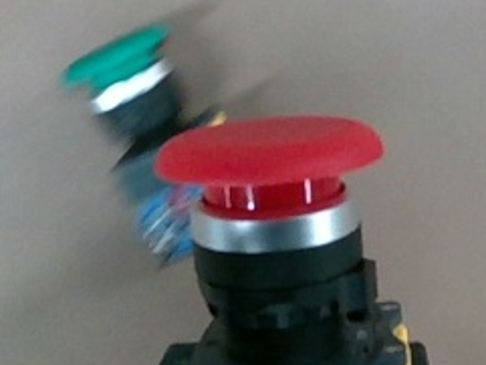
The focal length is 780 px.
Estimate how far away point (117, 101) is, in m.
0.27
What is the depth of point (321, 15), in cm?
29.1
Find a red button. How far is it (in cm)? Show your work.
Position in the image: (273, 158)
Edge pixels: (158, 173), (367, 164)
Size in the image = sqrt((367 - 158)^2 + (173 - 164)^2) = 209 px
Physical size ≈ 3.7 cm
Depth = focal length * physical size / size in the image = 780 * 3.7 / 209 = 13.8 cm
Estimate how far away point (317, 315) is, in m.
0.13
